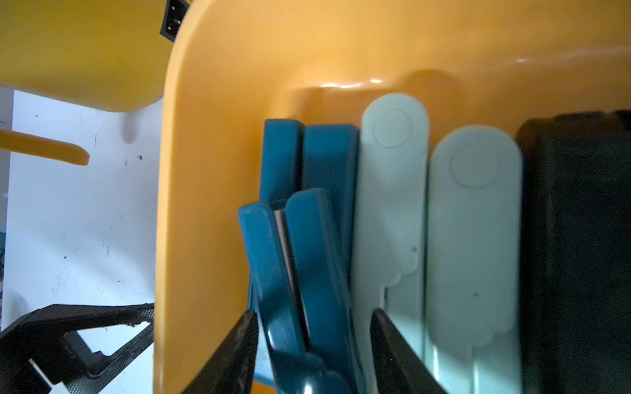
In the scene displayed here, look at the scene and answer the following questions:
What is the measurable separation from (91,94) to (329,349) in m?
0.230

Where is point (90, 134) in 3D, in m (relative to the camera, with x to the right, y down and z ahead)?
(-0.256, -0.064, 0.252)

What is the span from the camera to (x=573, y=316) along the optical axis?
7.2 cm

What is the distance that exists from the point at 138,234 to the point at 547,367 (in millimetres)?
295

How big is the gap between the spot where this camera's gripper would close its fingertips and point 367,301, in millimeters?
27

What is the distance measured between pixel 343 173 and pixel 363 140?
0.70 inches

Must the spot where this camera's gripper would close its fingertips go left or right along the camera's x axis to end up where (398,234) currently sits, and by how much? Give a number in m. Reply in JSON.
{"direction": "right", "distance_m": 0.037}

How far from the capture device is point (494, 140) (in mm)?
85

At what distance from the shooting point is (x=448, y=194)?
0.300ft

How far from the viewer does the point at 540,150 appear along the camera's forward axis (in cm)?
7.9

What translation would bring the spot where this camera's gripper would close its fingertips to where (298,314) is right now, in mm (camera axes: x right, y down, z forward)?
(-7, -5, -5)

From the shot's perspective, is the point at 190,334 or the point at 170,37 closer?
the point at 190,334

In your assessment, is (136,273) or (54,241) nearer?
(136,273)

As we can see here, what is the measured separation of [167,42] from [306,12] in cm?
13.3

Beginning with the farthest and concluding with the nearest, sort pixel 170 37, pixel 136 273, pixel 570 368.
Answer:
1. pixel 136 273
2. pixel 170 37
3. pixel 570 368

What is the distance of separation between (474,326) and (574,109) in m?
0.097

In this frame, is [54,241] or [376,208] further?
[54,241]

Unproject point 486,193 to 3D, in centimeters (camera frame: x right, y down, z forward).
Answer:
(6.7, 0.0, 8.6)

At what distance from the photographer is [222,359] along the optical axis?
67mm

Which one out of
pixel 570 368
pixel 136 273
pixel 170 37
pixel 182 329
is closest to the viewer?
pixel 570 368

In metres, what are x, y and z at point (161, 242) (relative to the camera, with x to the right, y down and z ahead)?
(-0.067, 0.020, 0.097)

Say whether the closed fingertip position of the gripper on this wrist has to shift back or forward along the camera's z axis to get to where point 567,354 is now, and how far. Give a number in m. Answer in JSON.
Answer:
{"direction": "back", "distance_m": 0.023}

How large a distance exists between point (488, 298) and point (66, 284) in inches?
16.97

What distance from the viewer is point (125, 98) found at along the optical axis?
18.2 cm

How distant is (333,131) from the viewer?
10.6cm

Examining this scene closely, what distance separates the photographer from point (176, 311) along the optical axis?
10.1 centimetres

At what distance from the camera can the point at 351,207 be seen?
107 millimetres
